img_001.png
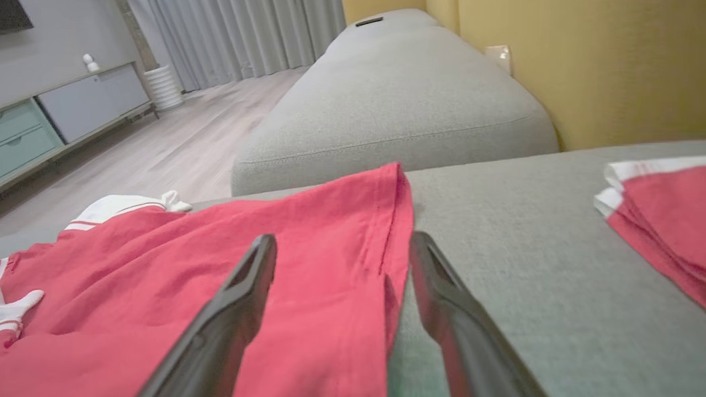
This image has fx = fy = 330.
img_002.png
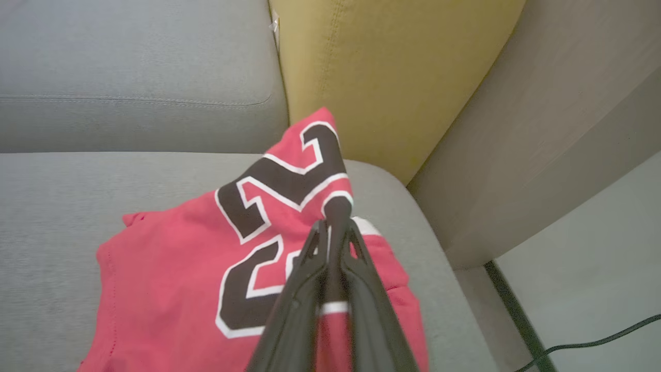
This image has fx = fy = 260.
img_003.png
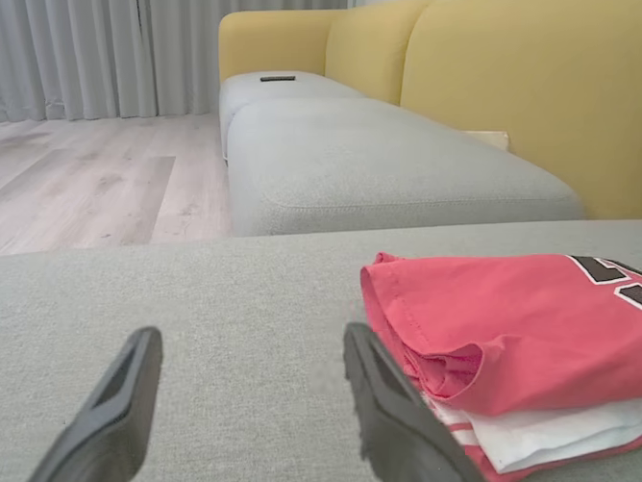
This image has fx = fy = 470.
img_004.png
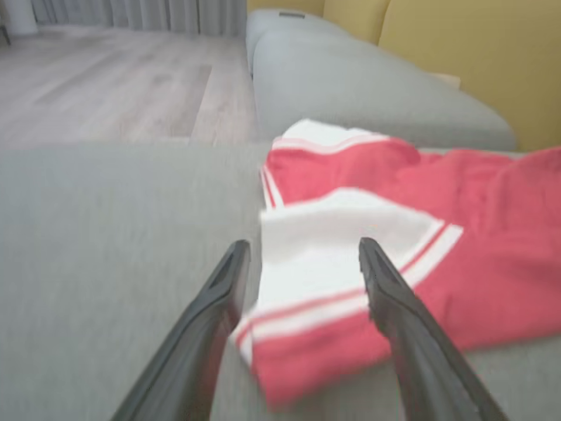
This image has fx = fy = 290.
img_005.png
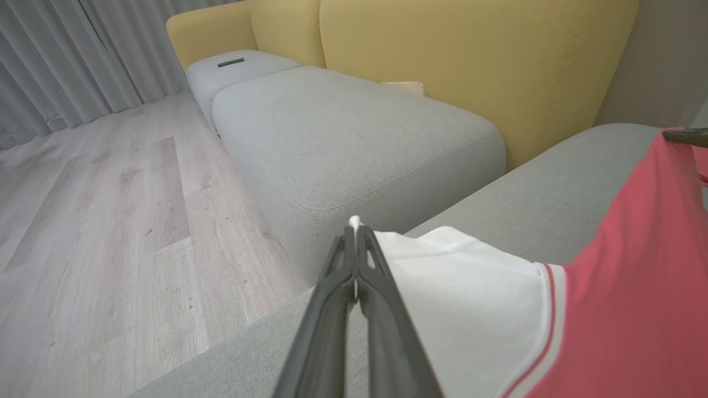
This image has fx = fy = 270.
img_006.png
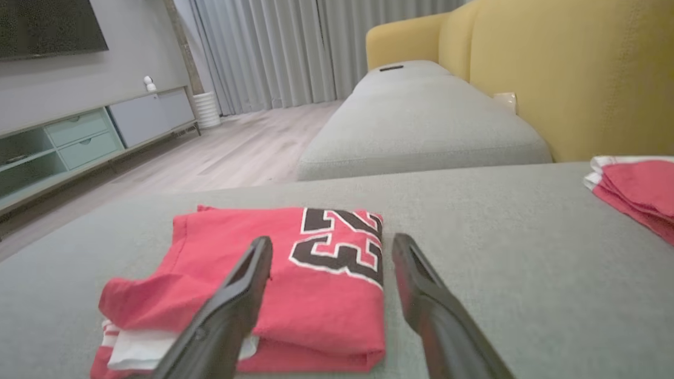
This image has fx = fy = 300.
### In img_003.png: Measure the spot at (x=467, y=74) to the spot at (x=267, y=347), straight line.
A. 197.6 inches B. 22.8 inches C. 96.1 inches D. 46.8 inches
D

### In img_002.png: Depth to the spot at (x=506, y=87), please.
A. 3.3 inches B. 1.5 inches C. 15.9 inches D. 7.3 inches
C

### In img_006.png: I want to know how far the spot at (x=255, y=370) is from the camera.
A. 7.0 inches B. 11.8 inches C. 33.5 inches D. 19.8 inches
A

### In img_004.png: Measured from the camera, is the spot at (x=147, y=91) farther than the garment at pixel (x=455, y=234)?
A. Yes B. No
A

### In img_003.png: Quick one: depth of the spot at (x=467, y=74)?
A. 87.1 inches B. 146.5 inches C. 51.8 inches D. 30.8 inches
C

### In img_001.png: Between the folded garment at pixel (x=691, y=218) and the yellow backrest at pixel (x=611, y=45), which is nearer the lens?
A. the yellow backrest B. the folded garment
B

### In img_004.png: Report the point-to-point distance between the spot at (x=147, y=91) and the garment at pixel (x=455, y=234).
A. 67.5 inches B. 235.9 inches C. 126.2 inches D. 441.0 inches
A

